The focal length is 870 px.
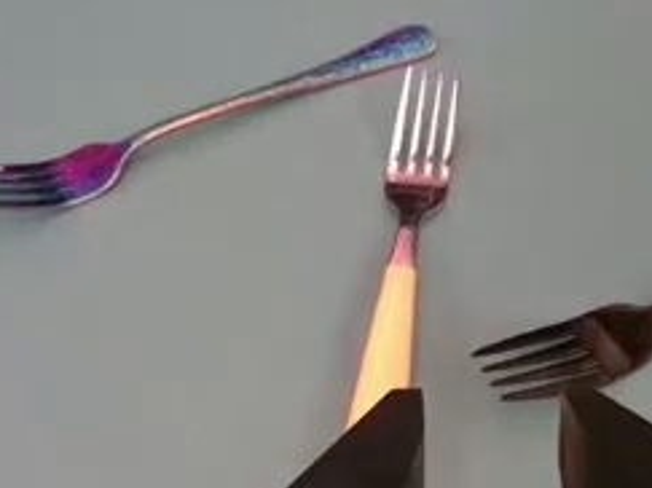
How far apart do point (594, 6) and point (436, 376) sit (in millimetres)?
208

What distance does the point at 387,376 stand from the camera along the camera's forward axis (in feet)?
0.86

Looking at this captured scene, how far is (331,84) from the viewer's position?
0.36 metres

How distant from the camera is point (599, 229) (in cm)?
30.7

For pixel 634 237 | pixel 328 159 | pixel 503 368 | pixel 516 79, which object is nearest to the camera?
pixel 503 368

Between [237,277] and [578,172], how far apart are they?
134 mm

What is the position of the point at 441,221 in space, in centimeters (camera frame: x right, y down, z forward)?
(4.2, -0.8, 31.2)

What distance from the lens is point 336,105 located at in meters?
0.35

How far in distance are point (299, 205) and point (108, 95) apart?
0.10m

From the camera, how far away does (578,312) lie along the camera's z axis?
285 millimetres

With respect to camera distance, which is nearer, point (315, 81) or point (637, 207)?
point (637, 207)

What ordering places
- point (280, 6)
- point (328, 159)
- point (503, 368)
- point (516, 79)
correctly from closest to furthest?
point (503, 368) < point (328, 159) < point (516, 79) < point (280, 6)

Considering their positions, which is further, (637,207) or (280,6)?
(280,6)

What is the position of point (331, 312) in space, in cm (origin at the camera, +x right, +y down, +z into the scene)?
(0.3, 2.3, 28.9)

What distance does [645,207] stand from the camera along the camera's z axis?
31.3 centimetres

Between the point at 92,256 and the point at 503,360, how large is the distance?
14.4cm

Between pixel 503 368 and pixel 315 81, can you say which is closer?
pixel 503 368

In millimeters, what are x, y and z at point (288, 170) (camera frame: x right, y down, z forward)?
(-13, -27, 330)

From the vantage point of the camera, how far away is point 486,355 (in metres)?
0.27

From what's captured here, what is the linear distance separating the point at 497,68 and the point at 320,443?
184 mm

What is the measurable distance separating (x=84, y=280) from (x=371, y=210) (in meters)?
0.10

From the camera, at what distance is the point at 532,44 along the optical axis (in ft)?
1.22

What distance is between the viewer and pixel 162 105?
35.3 centimetres
